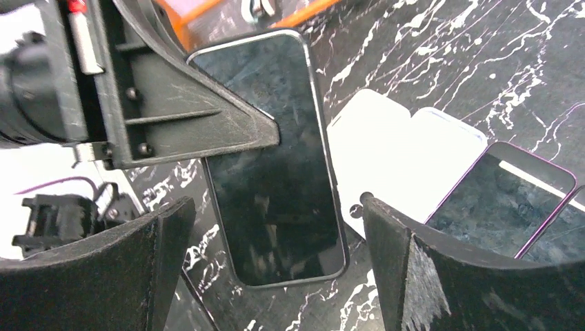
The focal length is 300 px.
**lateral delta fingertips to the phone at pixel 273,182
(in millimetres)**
left 3 mm

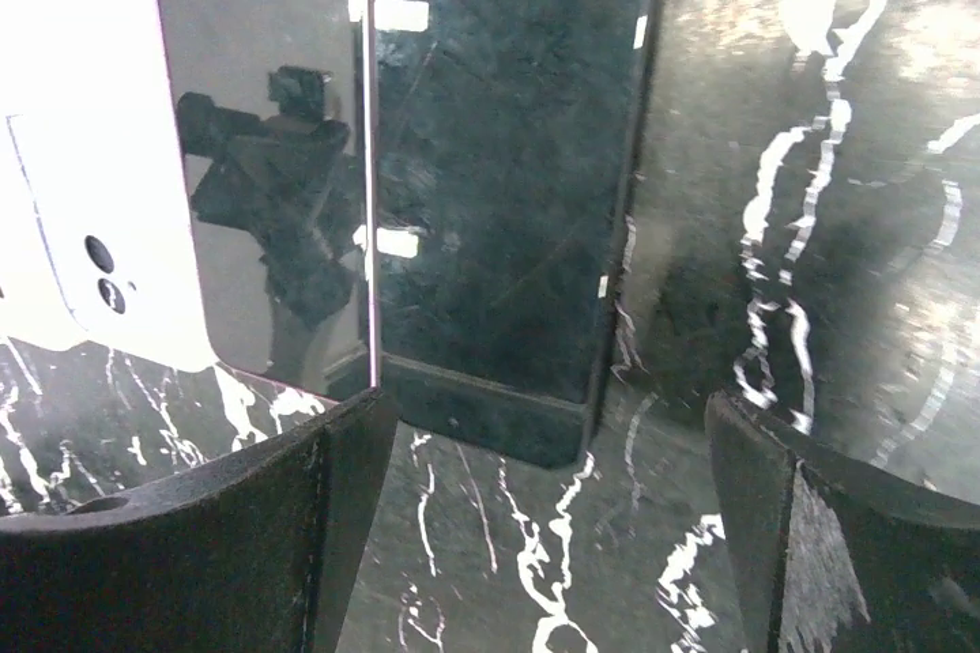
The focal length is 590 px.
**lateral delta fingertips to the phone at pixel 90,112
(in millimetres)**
left 153 mm

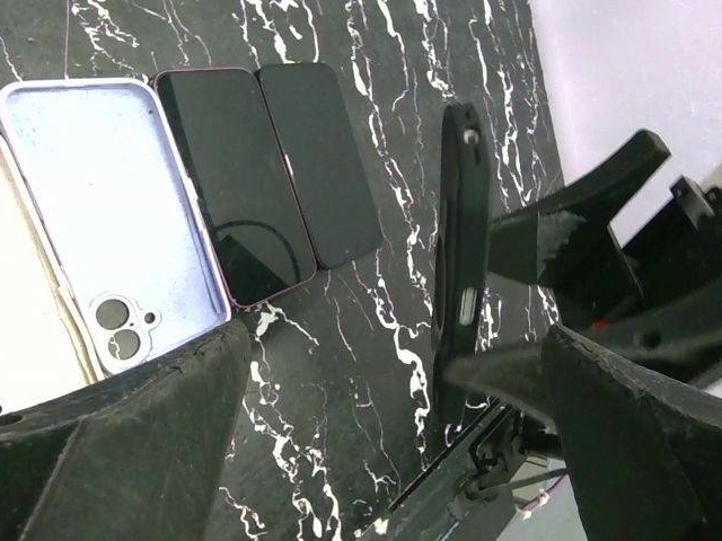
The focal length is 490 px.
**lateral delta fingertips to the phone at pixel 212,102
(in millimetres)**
left 114 mm

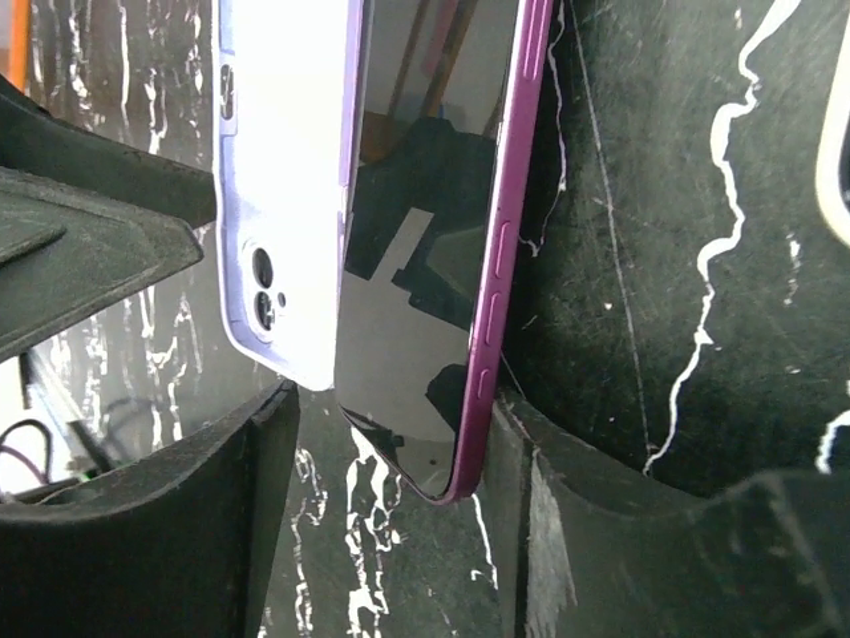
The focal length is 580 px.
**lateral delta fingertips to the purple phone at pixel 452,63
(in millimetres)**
right 16 mm

